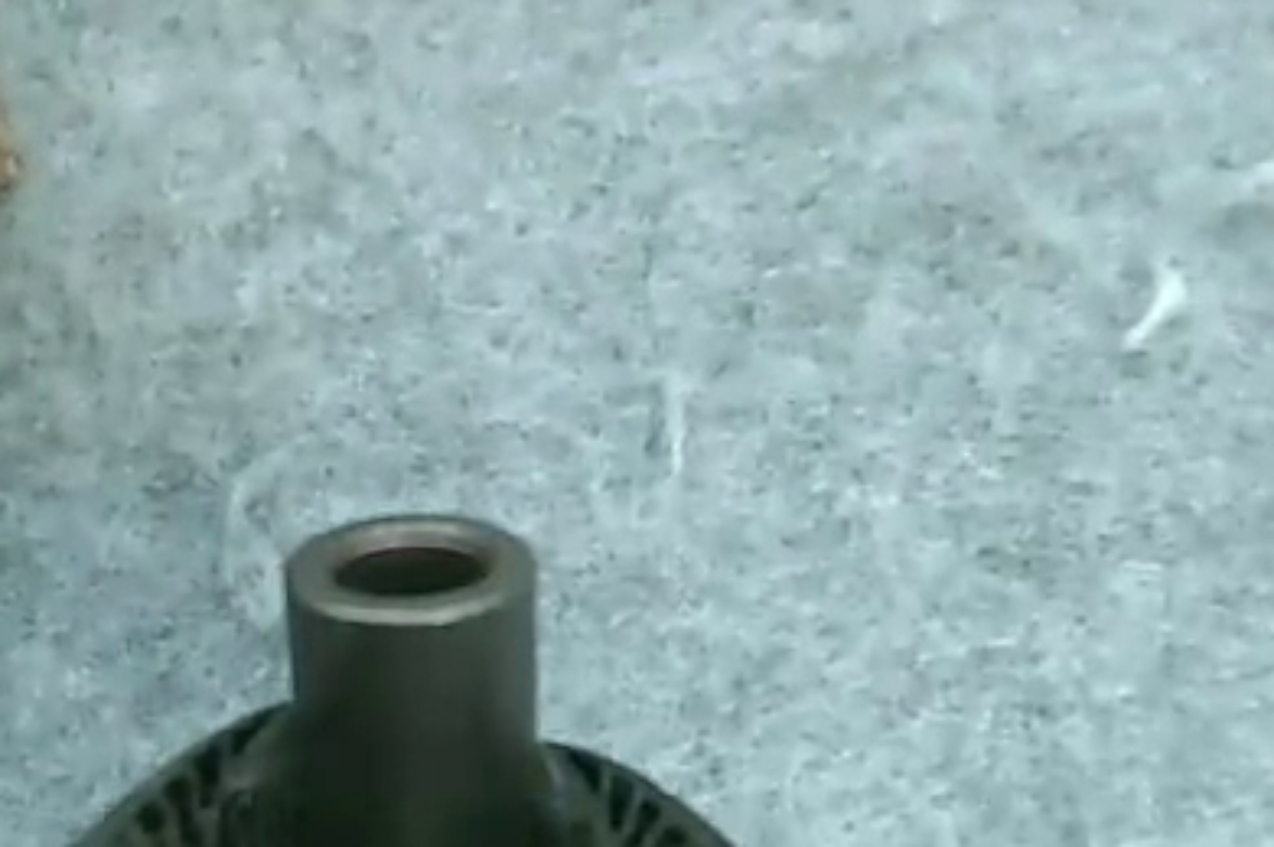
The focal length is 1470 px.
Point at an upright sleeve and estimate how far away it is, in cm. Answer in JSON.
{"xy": [412, 659], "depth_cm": 10.2}
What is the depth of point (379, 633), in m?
0.102
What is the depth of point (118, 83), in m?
0.195
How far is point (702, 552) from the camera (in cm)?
17.5
